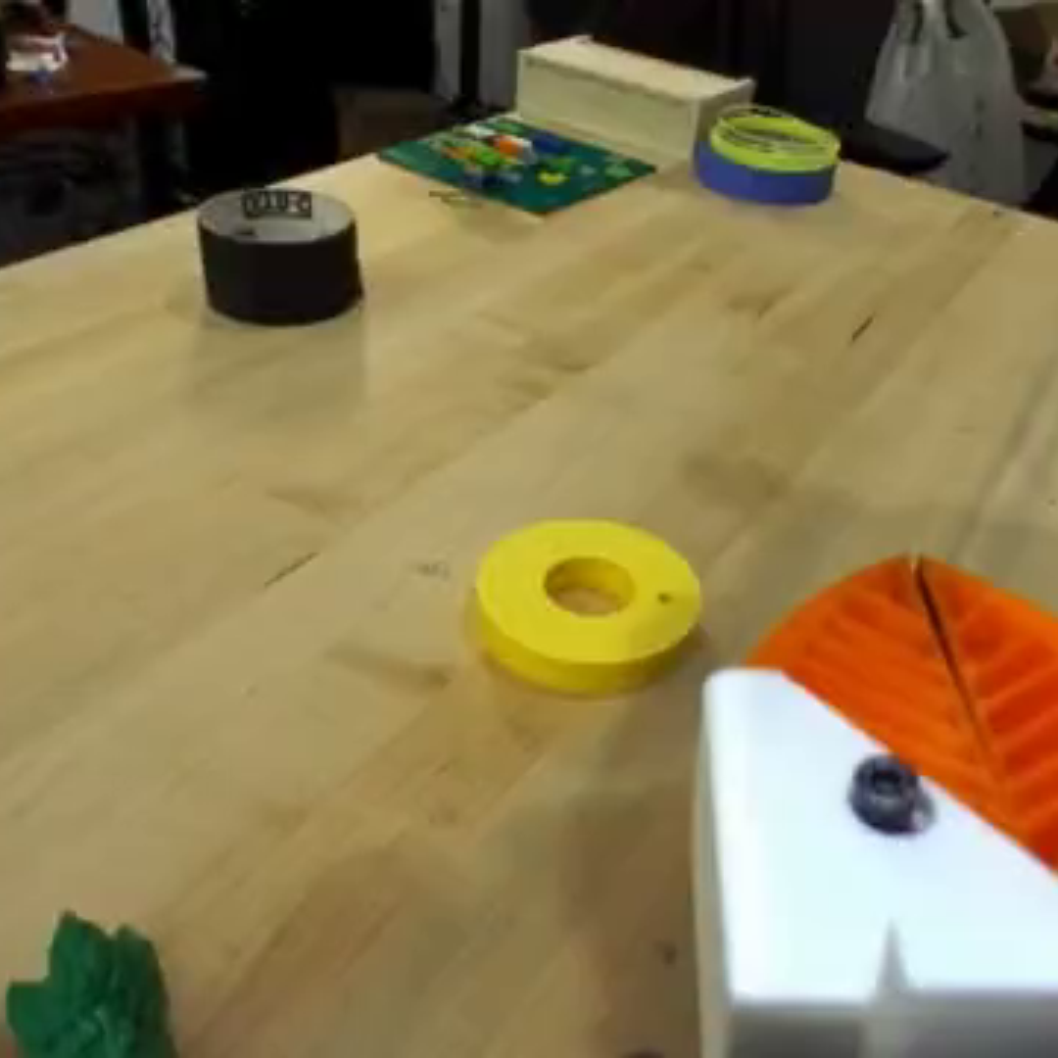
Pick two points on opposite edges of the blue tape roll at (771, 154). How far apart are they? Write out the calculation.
Real span ≈ 11.7 cm
Opposite edges: (697, 142), (835, 170)
Apparent span = √((835 - 697)² + (170 - 142)²) = 141 px
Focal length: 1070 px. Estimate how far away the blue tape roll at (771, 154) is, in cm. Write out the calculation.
Depth = focal length · real span / apparent span = 1070 · 11.7 / 141 = 88.8 cm
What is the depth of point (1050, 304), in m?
0.770
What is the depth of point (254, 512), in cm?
45.9
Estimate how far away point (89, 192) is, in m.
2.997
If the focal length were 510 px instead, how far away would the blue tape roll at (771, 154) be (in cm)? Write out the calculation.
Depth = focal length · real span / apparent span = 510 · 11.7 / 141 = 42.3 cm
